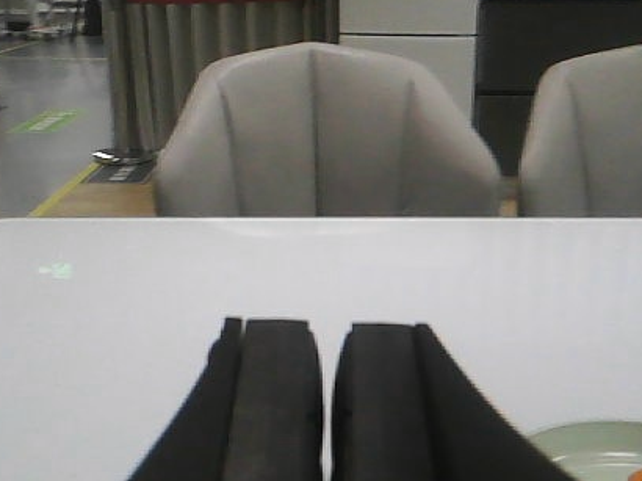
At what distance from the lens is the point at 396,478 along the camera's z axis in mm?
86

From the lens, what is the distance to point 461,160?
1.081 metres

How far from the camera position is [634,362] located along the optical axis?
576 mm

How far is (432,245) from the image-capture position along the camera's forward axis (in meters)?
0.804

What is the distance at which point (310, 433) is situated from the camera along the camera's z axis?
8.9 centimetres

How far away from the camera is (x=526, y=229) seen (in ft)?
2.793

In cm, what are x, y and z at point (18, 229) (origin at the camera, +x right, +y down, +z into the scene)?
(-32.1, -1.2, 82.2)

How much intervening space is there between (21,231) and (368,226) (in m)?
0.372

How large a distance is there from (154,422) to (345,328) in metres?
0.184

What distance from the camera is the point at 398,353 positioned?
4.21 inches

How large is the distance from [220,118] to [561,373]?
678 mm

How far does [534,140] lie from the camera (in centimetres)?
110.9

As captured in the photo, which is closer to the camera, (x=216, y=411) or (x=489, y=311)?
(x=216, y=411)

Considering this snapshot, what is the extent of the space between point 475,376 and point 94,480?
26.6 cm

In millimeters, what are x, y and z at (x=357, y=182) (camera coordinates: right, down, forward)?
(56, -88, 1155)

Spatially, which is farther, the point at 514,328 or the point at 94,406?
the point at 514,328

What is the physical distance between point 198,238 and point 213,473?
74.4 cm

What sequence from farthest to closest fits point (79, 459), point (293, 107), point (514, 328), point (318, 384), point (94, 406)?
point (293, 107), point (514, 328), point (94, 406), point (79, 459), point (318, 384)

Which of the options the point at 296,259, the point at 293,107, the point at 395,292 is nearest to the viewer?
the point at 395,292

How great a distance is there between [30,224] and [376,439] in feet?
2.674

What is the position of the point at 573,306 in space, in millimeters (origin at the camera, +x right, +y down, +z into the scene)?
(218, 56, 667)

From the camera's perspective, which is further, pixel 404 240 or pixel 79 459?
pixel 404 240

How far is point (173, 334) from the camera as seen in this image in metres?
0.616
